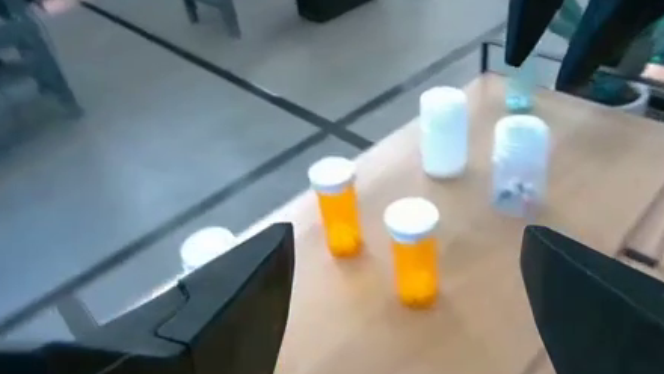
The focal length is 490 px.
what is distance of the point at (x=184, y=297) to the camera
Roughly is fine. Spell it out.

Seven centimetres.

Please identify which of the point at (x=77, y=147) and the point at (x=252, y=52) is nearest the camera.

The point at (x=77, y=147).

Depth estimate for the point at (x=12, y=318), please. Roughly is fine. Spell it out.

One hundred seventy centimetres.

